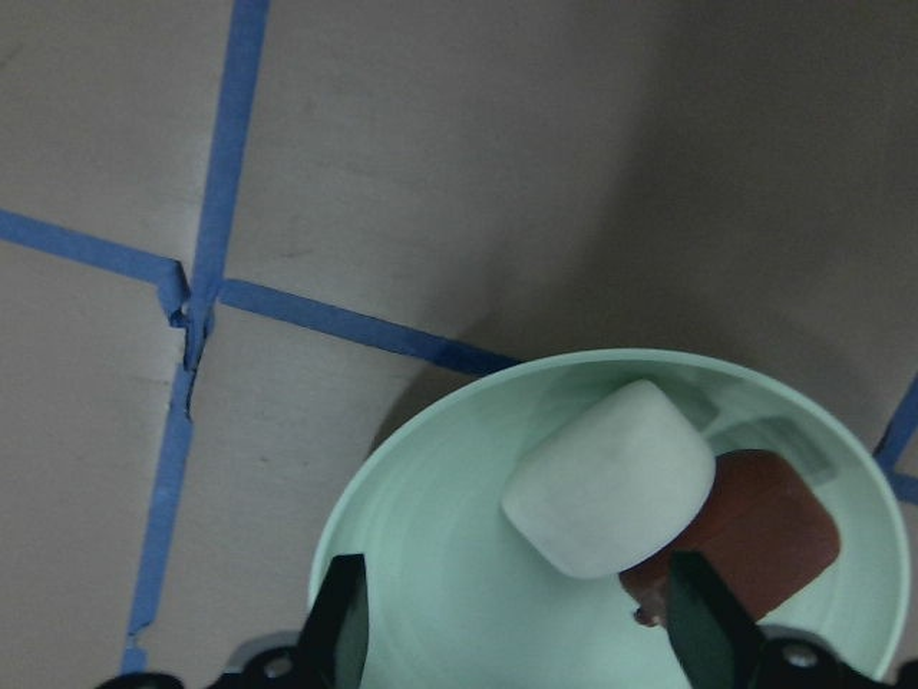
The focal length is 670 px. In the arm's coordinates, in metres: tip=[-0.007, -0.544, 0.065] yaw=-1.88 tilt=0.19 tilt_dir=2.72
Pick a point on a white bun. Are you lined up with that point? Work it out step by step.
White bun: pixel (610, 477)
Spot straight below the gripper: (505, 476)
Offset right in the image ≈ 0.030 m
Offset up in the image ≈ 0.008 m
Image right, in the arm's axes = (cos(yaw), sin(yaw)) = (cos(-1.88), sin(-1.88)) = (-0.304, -0.953)
Image up, in the arm's axes = (-sin(yaw), cos(yaw)) = (0.953, -0.304)
Move = offset right · image right + offset up · image up = 0.030 · (-0.304, -0.953) + 0.008 · (0.953, -0.304) = (-0.001, -0.031) m
New position = tip + move = (-0.007, -0.544) + (-0.001, -0.031) = (-0.008, -0.575) m
Distance to move = √((-0.001)² + (-0.031)²) = 0.031 m
Lined up (within 0.02 m)? 0.031 ≥ 0.02, so no
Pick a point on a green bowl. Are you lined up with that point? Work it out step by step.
Green bowl: pixel (408, 560)
Spot straight below the gripper: (505, 476)
Offset right in the image ≈ -0.034 m
Offset up in the image ≈ -0.040 m
Image right, in the arm's axes = (cos(yaw), sin(yaw)) = (cos(-1.88), sin(-1.88)) = (-0.304, -0.953)
Image up, in the arm's axes = (-sin(yaw), cos(yaw)) = (0.953, -0.304)
Move = offset right · image right + offset up · image up = -0.034 · (-0.304, -0.953) + (-0.040) · (0.953, -0.304) = (-0.028, 0.045) m
New position = tip + move = (-0.007, -0.544) + (-0.028, 0.045) = (-0.035, -0.499) m
Distance to move = √((-0.028)² + 0.045²) = 0.053 m
Lined up (within 0.02 m)? 0.053 ≥ 0.02, so no
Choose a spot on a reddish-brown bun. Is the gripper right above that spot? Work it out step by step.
Reddish-brown bun: pixel (768, 536)
Spot straight below the gripper: (505, 476)
Offset right in the image ≈ 0.075 m
Offset up in the image ≈ -0.009 m
Image right, in the arm's axes = (cos(yaw), sin(yaw)) = (cos(-1.88), sin(-1.88)) = (-0.304, -0.953)
Image up, in the arm's axes = (-sin(yaw), cos(yaw)) = (0.953, -0.304)
Move = offset right · image right + offset up · image up = 0.075 · (-0.304, -0.953) + (-0.009) · (0.953, -0.304) = (-0.031, -0.069) m
New position = tip + move = (-0.007, -0.544) + (-0.031, -0.069) = (-0.038, -0.613) m
Distance to move = √((-0.031)² + (-0.069)²) = 0.076 m
Lined up (within 0.02 m)? 0.076 ≥ 0.02, so no
